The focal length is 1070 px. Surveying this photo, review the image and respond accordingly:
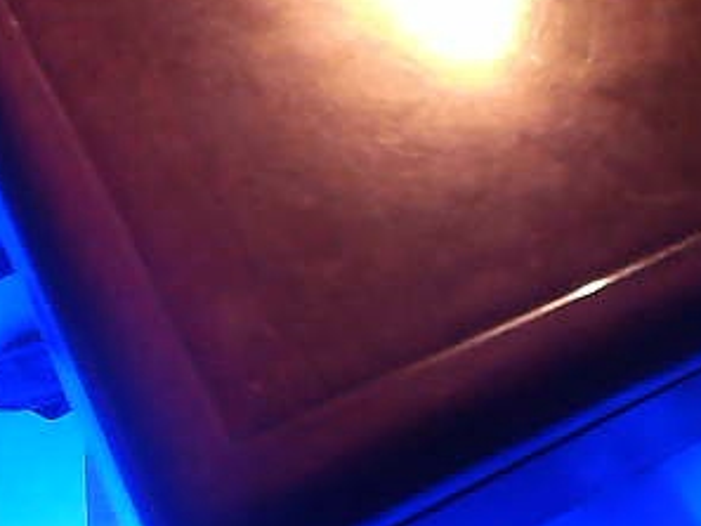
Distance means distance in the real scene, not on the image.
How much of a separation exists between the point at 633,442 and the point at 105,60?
0.421 ft

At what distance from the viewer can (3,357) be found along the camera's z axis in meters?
1.093

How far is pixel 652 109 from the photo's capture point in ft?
0.702

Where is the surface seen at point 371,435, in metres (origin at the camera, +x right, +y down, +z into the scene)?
(0.003, 0.026, 0.169)

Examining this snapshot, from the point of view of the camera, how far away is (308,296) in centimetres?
18.3

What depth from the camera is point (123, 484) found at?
16.7 centimetres

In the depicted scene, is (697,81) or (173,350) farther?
(697,81)

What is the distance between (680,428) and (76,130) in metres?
0.130

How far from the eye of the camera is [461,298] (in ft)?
0.603

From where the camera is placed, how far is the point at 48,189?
7.74 inches

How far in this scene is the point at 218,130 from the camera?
20.6 cm

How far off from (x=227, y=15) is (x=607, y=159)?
8.6cm

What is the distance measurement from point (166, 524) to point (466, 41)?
0.118 m

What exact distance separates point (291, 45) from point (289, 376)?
0.081 meters

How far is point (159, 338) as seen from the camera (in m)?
0.176

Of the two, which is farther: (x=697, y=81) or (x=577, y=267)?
(x=697, y=81)

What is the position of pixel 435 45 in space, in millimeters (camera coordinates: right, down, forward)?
(18, -46, 224)

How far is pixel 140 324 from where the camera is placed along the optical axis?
0.178 meters

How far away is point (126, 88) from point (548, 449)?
107 mm

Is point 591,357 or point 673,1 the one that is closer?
point 591,357

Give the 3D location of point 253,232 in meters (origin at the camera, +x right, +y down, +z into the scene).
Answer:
(-0.017, -0.005, 0.191)
